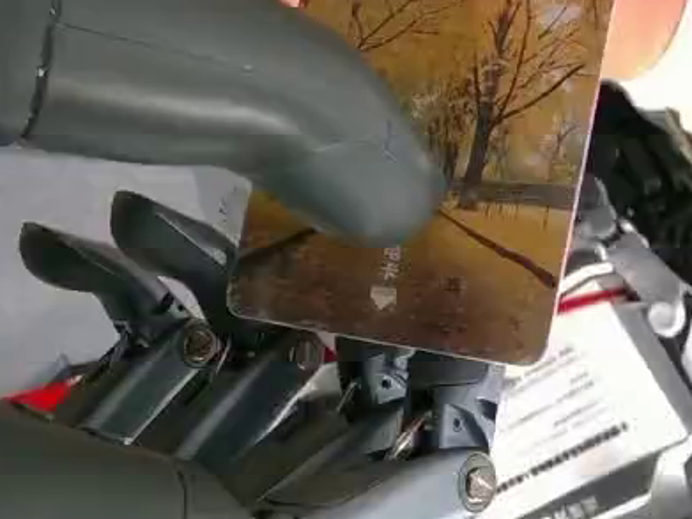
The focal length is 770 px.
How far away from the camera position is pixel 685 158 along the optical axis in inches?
79.58

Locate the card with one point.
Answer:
[455,110]

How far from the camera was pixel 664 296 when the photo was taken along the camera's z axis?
1723 millimetres

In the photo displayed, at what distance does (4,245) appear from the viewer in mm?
2338

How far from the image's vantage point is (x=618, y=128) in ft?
6.445

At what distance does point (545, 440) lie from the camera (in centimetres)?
629.1

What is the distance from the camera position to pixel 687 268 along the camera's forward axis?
5.959ft

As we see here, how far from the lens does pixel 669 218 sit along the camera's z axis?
187.2cm

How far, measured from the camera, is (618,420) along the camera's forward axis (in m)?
6.304
